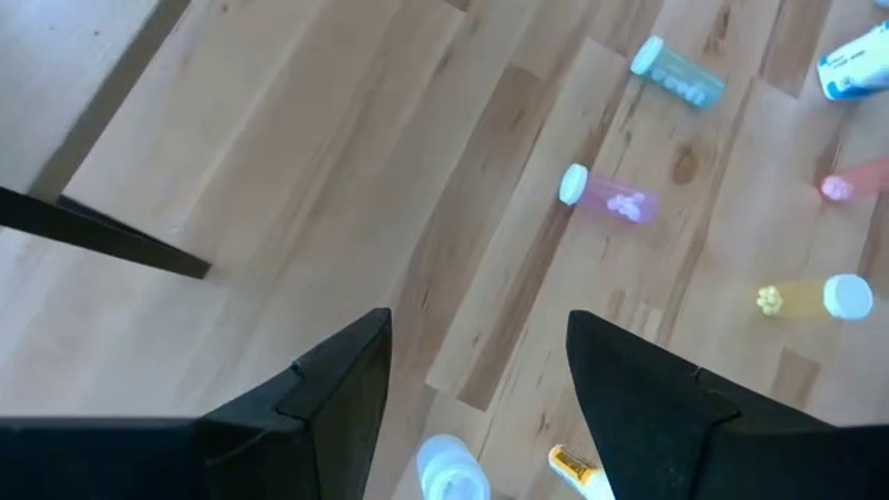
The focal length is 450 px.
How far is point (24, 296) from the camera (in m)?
0.26
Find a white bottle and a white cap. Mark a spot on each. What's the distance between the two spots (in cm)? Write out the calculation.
White bottle: at (449, 470), depth ~ 22.7 cm
White cap: at (848, 289), depth ~ 26.7 cm
Gap in the image plane ~ 25.5 cm
Depth gap = 26.7 - 22.7 = 4.0 cm
Total distance = sqrt(gap in the image plane**2 + depth gap**2) = sqrt(25.5**2 + 4.0**2) = 25.8 cm
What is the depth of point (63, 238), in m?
0.15
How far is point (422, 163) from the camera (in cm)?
30.8
